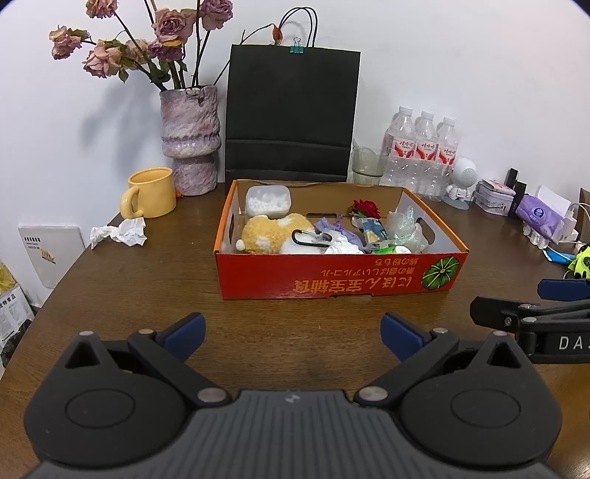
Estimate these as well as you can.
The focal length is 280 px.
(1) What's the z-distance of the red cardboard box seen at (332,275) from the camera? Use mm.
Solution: Roughly 315mm
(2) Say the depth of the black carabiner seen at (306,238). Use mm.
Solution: Roughly 361mm
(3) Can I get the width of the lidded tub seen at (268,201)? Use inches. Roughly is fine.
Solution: Roughly 2in
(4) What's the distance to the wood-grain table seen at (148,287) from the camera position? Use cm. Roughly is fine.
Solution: Roughly 34cm
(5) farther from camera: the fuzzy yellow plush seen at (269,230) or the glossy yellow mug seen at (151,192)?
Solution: The glossy yellow mug
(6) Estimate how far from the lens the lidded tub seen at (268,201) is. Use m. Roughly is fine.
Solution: Roughly 0.41m
